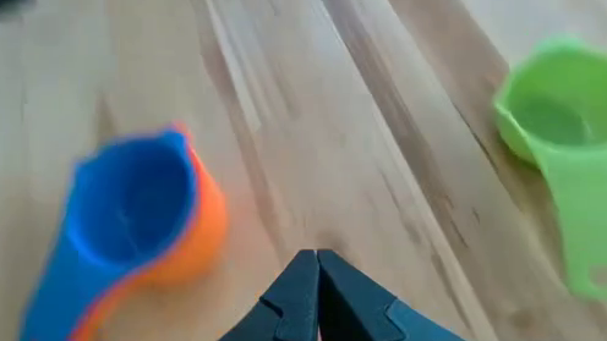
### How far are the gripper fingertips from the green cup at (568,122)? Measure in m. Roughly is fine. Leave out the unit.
0.21

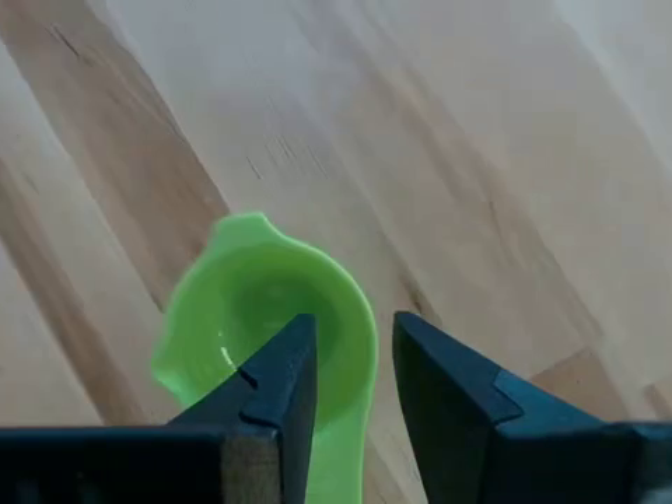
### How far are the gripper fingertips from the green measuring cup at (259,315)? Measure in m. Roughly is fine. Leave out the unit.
0.06

